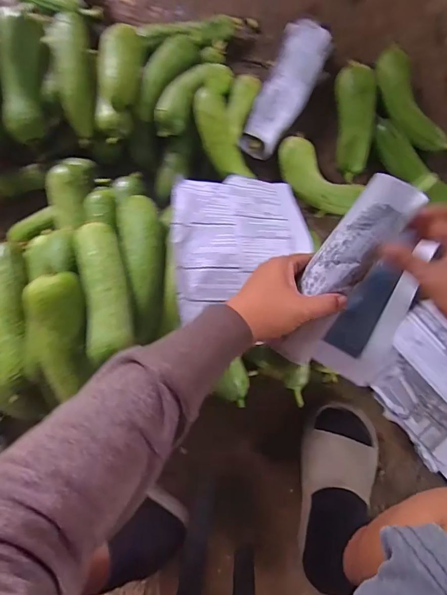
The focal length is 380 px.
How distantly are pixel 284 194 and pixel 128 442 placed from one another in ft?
1.450

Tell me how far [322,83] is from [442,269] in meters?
0.459

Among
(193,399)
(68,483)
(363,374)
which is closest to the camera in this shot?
(68,483)

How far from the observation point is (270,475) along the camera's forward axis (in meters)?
0.596

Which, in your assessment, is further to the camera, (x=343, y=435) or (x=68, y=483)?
(x=343, y=435)

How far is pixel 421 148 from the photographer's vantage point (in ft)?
1.989

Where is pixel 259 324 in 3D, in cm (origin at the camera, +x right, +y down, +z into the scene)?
(3.1, 2.4, 33.5)

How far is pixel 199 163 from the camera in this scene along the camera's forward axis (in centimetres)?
61.4

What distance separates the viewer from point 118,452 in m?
0.260

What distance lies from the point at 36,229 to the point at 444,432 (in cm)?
68.1

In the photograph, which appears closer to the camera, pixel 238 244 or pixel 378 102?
pixel 238 244

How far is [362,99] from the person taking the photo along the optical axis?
58.7 cm

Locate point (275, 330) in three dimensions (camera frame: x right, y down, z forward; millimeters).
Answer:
(46, 29, 338)

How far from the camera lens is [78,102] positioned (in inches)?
22.79

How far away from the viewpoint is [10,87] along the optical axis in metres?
0.564

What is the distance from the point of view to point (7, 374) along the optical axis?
0.480 m

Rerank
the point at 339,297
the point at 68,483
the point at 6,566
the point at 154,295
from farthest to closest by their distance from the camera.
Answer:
1. the point at 154,295
2. the point at 339,297
3. the point at 68,483
4. the point at 6,566

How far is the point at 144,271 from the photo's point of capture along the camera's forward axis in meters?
0.473

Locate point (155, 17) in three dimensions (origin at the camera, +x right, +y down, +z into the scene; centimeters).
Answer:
(-12.2, -50.2, 68.4)

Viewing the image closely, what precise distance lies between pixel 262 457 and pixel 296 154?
0.481 metres

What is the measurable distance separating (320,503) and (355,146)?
1.741 ft

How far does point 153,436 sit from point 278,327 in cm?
13.8

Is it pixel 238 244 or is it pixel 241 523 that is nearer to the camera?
pixel 238 244
